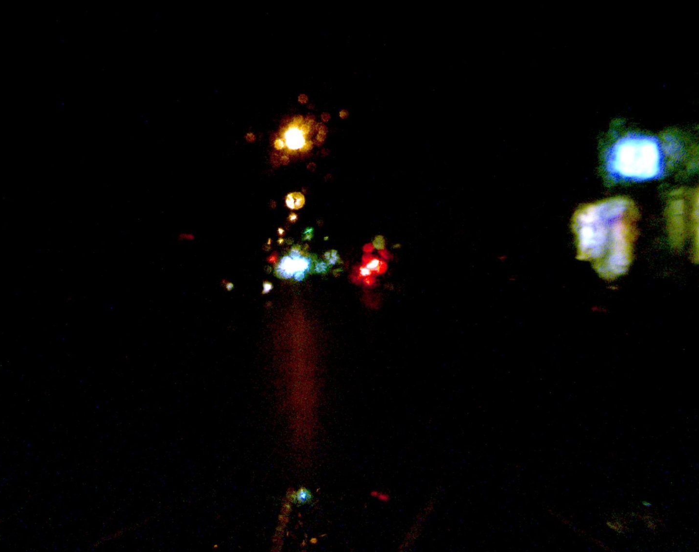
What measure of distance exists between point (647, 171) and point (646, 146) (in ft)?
1.76

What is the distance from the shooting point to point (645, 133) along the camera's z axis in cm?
1108

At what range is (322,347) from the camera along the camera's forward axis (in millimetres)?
8718

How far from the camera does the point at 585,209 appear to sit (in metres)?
12.9

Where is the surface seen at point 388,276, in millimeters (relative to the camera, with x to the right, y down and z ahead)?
(1685, -8, 20617)

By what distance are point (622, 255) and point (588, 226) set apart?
43.5 inches

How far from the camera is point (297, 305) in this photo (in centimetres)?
1698

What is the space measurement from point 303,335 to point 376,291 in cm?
1384

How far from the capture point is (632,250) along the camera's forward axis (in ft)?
37.9

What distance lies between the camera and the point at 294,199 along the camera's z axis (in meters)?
50.6

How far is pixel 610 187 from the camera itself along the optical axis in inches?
482

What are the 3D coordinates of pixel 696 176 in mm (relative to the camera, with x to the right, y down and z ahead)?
(6692, -1940, 9572)

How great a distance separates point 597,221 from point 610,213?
0.52m

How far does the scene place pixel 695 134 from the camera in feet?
32.1

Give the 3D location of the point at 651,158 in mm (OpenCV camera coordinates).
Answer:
(6531, -2580, 10621)

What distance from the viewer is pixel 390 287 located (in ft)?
67.0

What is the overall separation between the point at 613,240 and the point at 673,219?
2.30 meters
